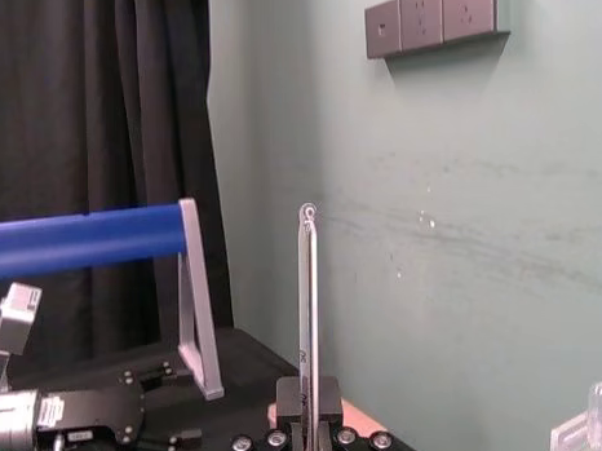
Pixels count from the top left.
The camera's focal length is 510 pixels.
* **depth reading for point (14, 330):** 0.390 m
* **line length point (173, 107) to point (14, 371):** 0.791 m
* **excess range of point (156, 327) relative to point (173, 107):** 0.246 m
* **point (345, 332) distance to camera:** 1.162 m
